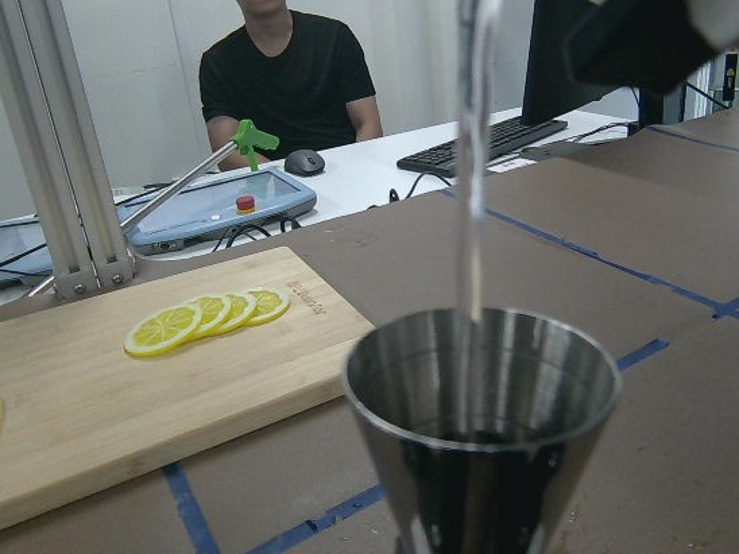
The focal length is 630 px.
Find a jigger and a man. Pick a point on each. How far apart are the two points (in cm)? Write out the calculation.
Jigger: pixel (480, 426), depth ≈ 13.7 cm
Man: pixel (289, 72), depth ≈ 170.4 cm
Gap across the image ≈ 60.7 cm
Depth gap = 170.4 - 13.7 = 156.7 cm
Total distance = sqrt(gap across the image^2 + depth gap^2) = sqrt(60.7^2 + 156.7^2) = 168.0 cm
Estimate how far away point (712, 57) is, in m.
0.106
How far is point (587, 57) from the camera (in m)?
0.110
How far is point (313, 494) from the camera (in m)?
0.340
